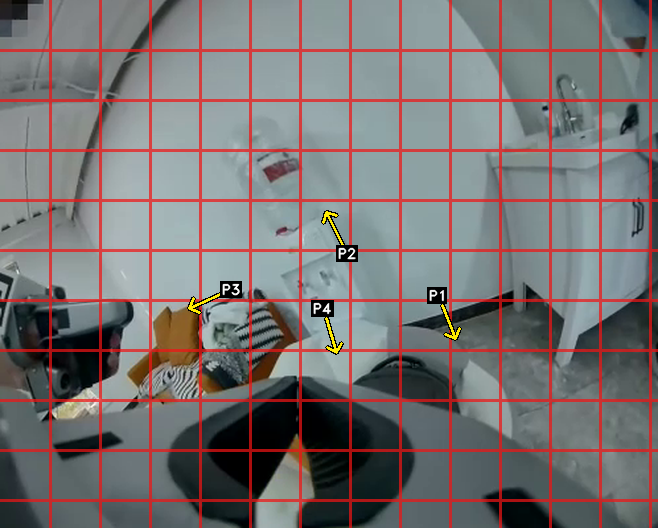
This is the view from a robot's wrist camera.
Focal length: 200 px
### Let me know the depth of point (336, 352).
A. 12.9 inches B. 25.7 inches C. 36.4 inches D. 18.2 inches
B

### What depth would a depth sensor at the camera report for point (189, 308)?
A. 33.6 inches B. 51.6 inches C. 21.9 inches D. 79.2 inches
B

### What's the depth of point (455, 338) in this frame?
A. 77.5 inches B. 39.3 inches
B

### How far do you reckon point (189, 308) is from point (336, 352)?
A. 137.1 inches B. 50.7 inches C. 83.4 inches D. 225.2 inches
B

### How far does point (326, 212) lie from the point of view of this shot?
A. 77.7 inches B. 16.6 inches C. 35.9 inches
C

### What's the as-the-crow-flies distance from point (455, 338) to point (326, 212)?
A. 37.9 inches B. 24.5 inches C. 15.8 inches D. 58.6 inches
A

